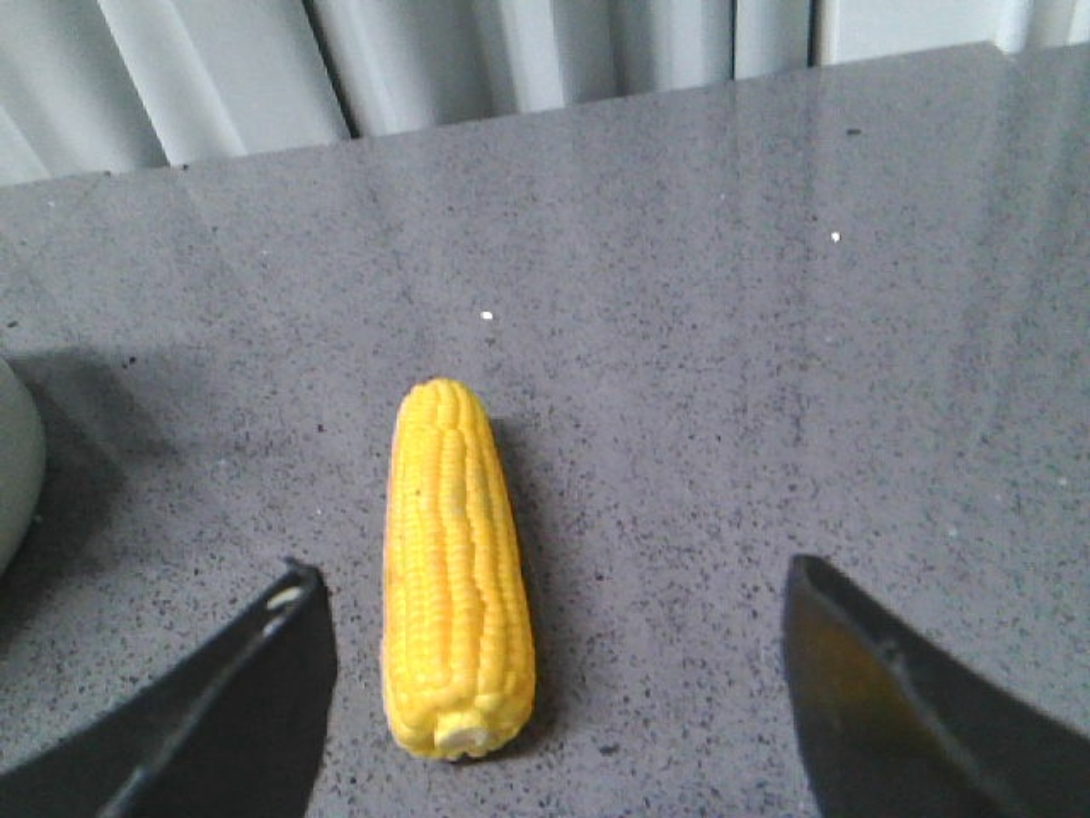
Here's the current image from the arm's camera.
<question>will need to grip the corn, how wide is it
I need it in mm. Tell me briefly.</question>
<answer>In reality, the corn is 47 millimeters wide.</answer>
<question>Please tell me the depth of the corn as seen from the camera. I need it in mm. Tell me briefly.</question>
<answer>From the viewpoint of this photo, the corn is 257 millimeters away.</answer>
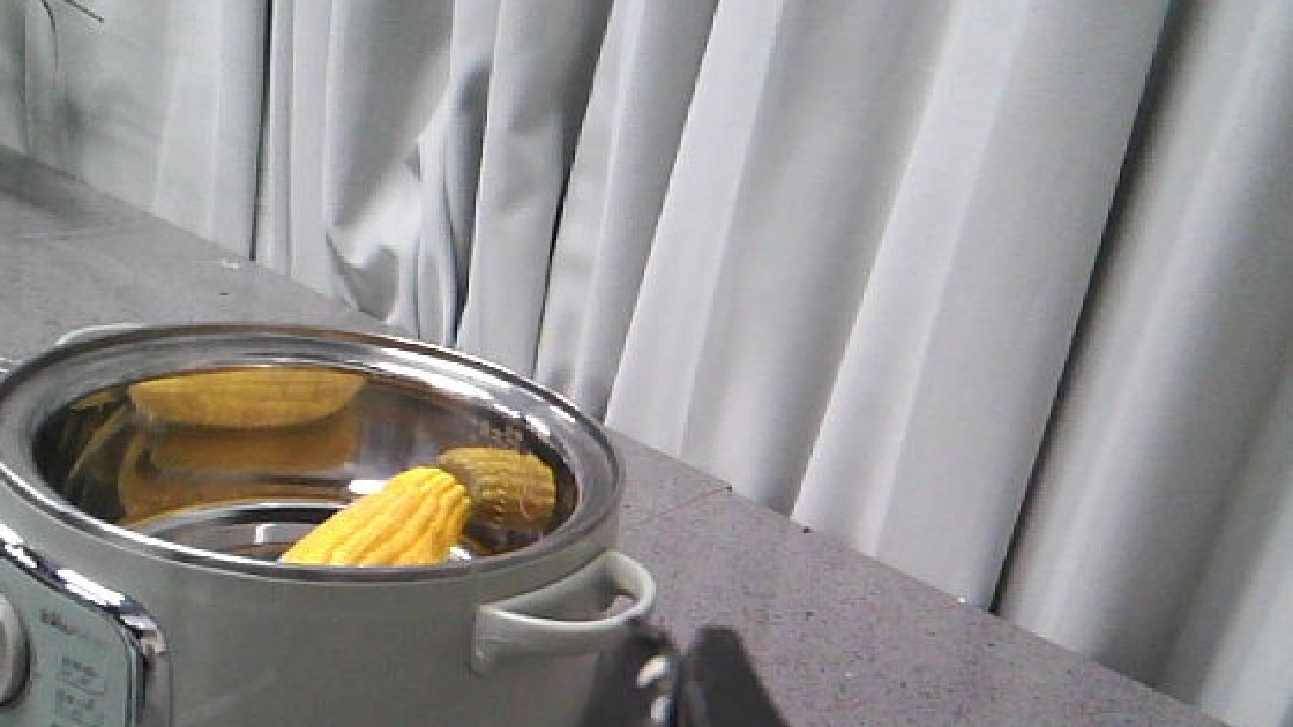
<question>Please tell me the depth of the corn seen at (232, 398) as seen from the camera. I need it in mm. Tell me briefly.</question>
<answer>From the viewpoint of this photo, the corn seen at (232, 398) is 523 millimeters away.</answer>
